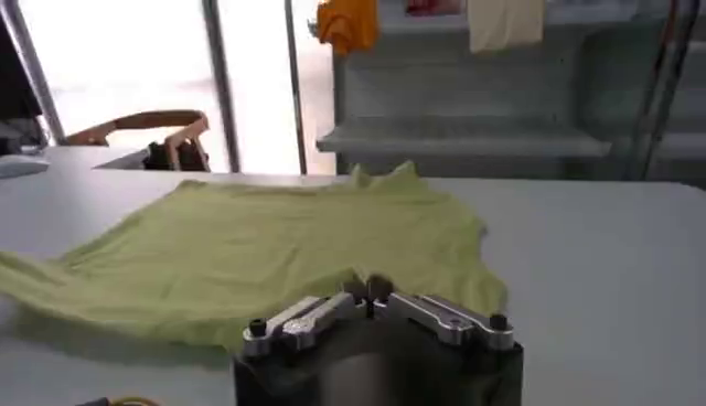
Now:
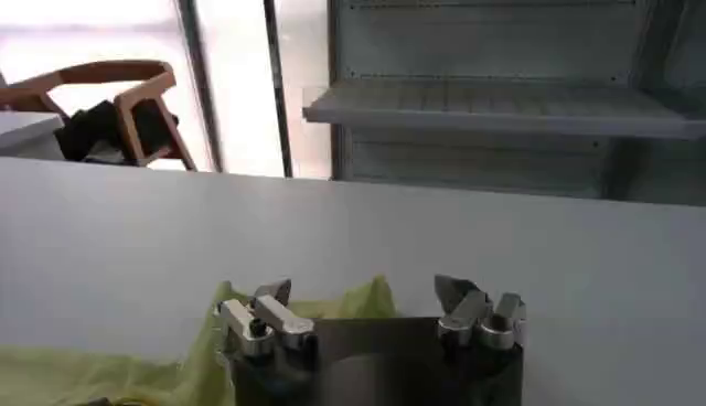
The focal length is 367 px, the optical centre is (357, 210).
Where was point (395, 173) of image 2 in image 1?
hidden
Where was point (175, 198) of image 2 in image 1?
[252, 183]
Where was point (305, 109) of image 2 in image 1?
[317, 142]
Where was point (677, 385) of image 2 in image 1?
[488, 230]
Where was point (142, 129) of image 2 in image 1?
[182, 164]
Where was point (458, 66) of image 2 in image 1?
[435, 108]
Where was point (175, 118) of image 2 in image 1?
[206, 154]
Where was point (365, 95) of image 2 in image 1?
[363, 131]
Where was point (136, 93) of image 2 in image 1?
[179, 136]
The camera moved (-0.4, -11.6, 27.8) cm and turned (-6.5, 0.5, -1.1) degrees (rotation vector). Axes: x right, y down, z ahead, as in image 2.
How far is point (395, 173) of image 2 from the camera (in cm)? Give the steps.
Same point in image 1: hidden, so can't triangulate
Depth by eye ~ 135.6 cm
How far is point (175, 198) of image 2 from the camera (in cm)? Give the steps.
Same point in image 1: (252, 183)
Lens distortion: small
With the camera's turn undone = (252, 183) rotated by (6.5, -0.5, 1.1) degrees = (248, 138)
Parallax in x = 248 - 175 = 73 px
Pixels from centre = 248 - 357 = -109 px
Depth = (focal length * move right - pixels from centre * move ahead) / parallax = (367 * (-0.4) - (-109) * 27.8) / 73 = (-146.8 - (-3030.2)) / 73 = 2883.4 / 73 = 39.5 cm
